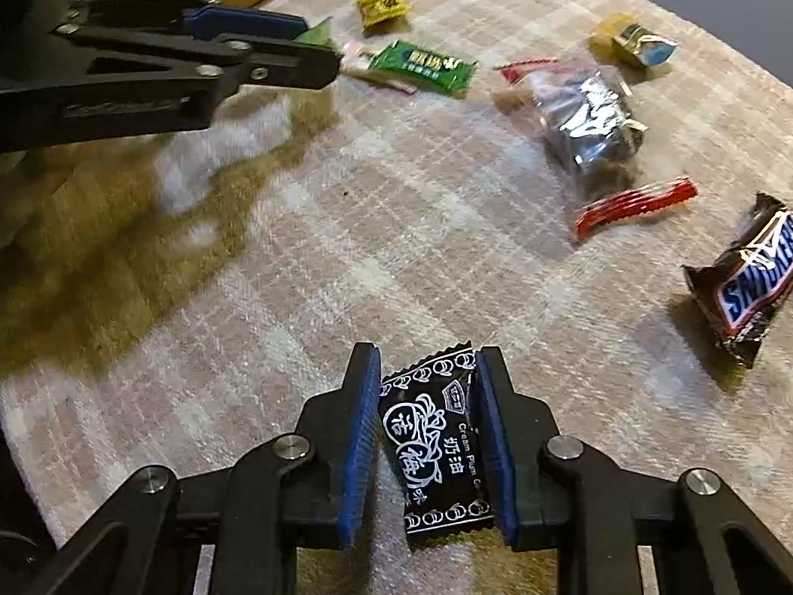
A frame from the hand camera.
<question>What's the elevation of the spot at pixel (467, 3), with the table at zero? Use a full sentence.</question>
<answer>The spot at pixel (467, 3) is 0.0 inches above the table.</answer>
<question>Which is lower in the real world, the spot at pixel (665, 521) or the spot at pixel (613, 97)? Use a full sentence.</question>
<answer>The one that's lower is the spot at pixel (613, 97).</answer>
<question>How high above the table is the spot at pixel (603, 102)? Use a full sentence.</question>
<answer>The spot at pixel (603, 102) is 1.1 inches above the table.</answer>
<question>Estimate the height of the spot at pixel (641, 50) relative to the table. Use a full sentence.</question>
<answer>The spot at pixel (641, 50) is 0.6 inches above the table.</answer>
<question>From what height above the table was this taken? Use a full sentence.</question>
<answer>The lens's height over the table is 5.4 inches.</answer>
